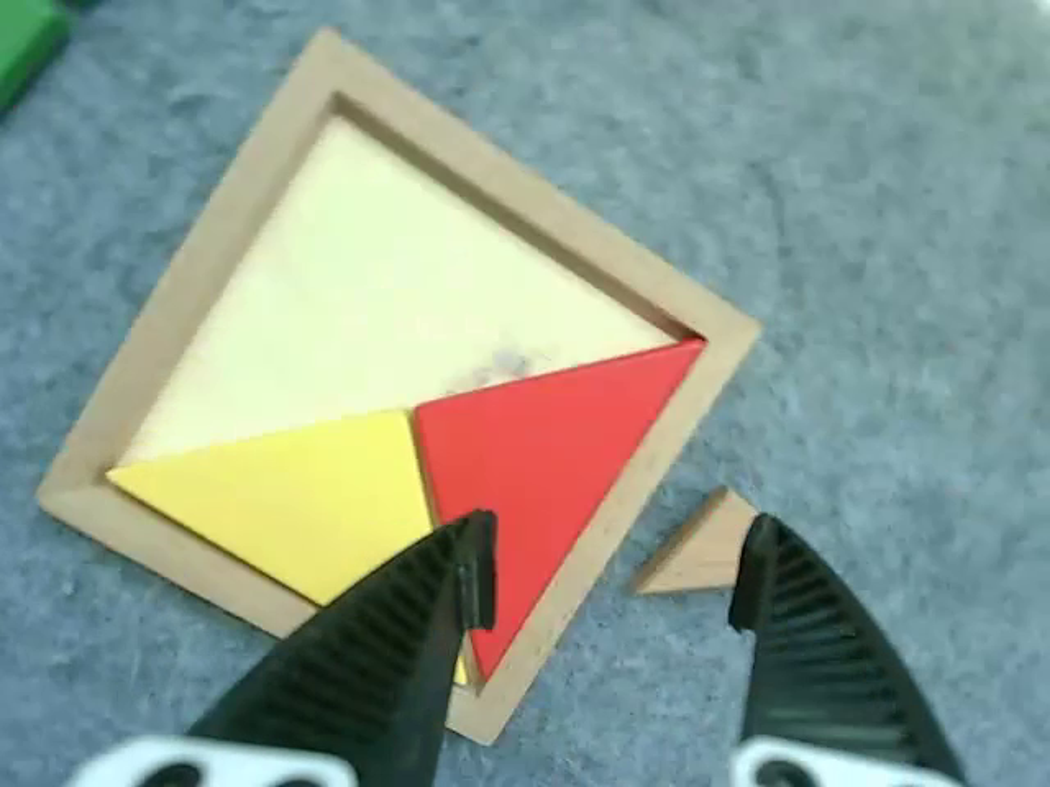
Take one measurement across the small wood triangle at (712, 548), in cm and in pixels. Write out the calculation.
Actual span ≈ 2.8 cm
Opposite edges: (672, 592), (751, 507)
Apparent span = √((751 − 672)² + (592 − 507)²) = 116 px
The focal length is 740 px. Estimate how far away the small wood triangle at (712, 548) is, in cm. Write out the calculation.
Depth = focal length × actual span / apparent span = 740 × 2.8 / 116 = 17.9 cm
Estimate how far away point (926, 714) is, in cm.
8.0
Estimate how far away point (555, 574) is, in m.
0.174
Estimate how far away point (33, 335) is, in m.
0.169
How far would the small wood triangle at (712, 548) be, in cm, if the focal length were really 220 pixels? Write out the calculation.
Depth = focal length × actual span / apparent span = 220 × 2.8 / 116 = 5.3 cm
